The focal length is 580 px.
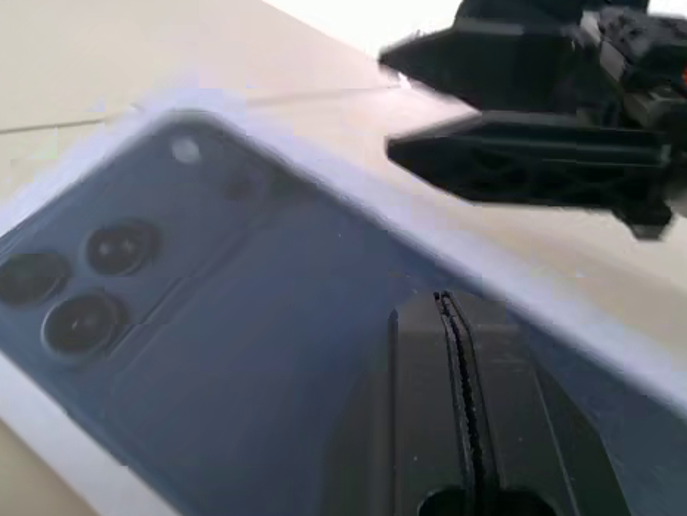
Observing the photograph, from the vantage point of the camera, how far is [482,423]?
0.206 ft

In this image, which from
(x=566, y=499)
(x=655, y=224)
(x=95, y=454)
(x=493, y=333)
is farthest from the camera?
(x=655, y=224)

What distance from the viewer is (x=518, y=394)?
66 mm

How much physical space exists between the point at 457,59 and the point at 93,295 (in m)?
0.138

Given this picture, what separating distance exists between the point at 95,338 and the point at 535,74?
0.532 ft

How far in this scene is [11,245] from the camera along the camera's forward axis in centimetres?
15.8

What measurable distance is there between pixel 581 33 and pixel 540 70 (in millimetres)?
18

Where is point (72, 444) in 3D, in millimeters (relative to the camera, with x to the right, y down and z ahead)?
(-57, 39, 126)

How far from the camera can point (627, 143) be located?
0.149 meters

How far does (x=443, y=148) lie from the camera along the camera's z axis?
0.484 feet

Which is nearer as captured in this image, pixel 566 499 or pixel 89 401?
pixel 566 499

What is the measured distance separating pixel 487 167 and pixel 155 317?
0.296ft

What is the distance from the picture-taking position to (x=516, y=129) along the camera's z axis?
147mm

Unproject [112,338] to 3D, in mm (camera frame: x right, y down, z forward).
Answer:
(-52, 18, 135)

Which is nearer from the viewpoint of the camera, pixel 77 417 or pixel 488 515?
pixel 488 515

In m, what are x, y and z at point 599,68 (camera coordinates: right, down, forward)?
(0.080, -0.060, 0.175)

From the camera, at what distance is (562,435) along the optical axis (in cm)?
6.3

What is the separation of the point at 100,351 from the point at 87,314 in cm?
1.1

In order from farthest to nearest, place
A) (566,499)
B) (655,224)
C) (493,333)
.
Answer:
(655,224), (493,333), (566,499)

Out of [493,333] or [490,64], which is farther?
[490,64]

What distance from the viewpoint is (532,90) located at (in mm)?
202

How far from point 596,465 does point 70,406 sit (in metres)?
0.111

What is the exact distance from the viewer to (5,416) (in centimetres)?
13.3
